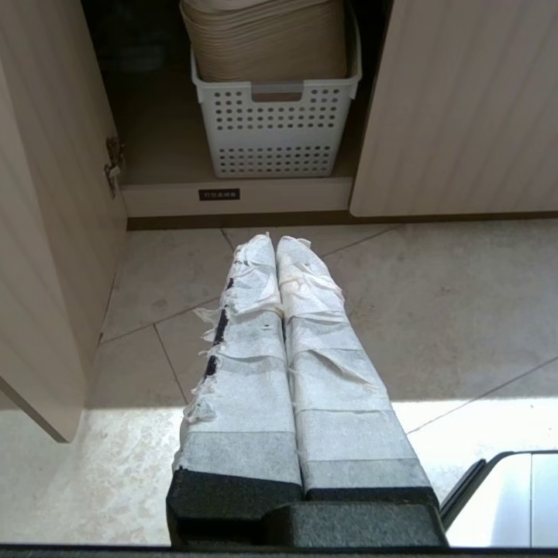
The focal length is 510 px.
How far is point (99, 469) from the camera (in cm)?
71.1
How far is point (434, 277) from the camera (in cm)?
86.9
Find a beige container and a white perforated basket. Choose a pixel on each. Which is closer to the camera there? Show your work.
Beige container: at (274, 39), depth: about 72.7 cm
White perforated basket: at (274, 122), depth: about 81.2 cm
Comparison: 72.7 < 81.2
Closer to the camera: beige container
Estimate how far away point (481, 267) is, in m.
0.876
